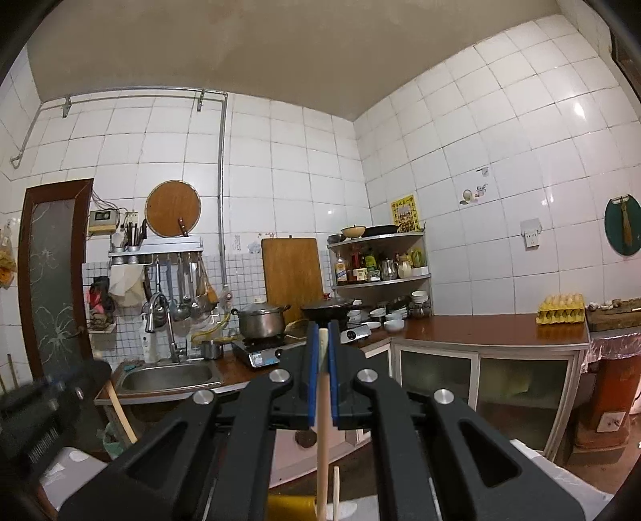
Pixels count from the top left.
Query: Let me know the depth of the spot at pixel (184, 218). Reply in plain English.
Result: The camera is separated from the spot at pixel (184, 218) by 134 centimetres.
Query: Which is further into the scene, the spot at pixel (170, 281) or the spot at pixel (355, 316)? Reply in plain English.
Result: Of the spot at pixel (170, 281) and the spot at pixel (355, 316), the one sitting further away is the spot at pixel (355, 316).
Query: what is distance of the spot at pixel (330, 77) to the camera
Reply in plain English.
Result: The range from the camera to the spot at pixel (330, 77) is 161 centimetres.
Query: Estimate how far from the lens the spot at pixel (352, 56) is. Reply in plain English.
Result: From where the picture was taken, the spot at pixel (352, 56) is about 138 centimetres away.
